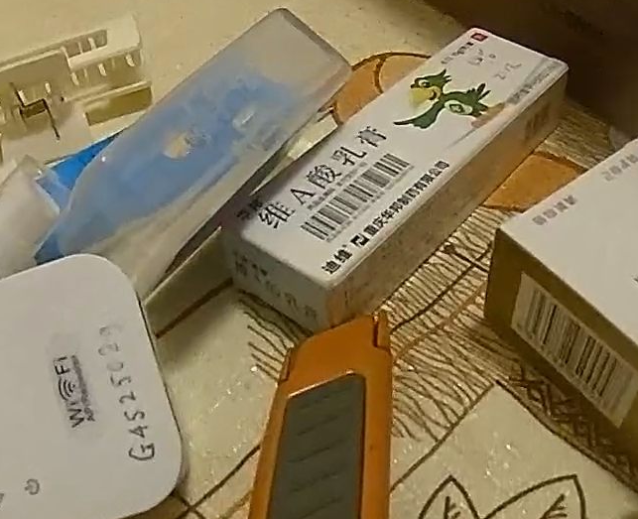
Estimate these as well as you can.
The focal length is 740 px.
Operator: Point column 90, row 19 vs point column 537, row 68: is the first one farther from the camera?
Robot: Yep.
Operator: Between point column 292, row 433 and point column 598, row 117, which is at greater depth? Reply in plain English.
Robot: It's point column 598, row 117.
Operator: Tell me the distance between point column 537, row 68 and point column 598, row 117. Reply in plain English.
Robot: Around 3.9 centimetres, point to point.
